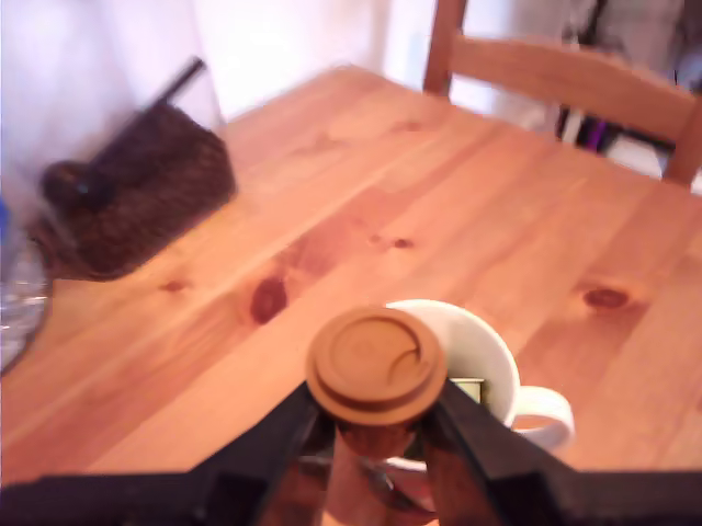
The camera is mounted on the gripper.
1. Tell me how far into the scene point (218, 71) sits, measured from the camera. No need to be exact.
489 mm
2. Is it point (135, 186) or the brown coffee capsule seen at (375, 364) that's farther from the camera?
point (135, 186)
3. Camera-to-point (154, 35) range? No need to be exact.
410 mm
4. Range to point (261, 94)? No need to be exact.
542 mm
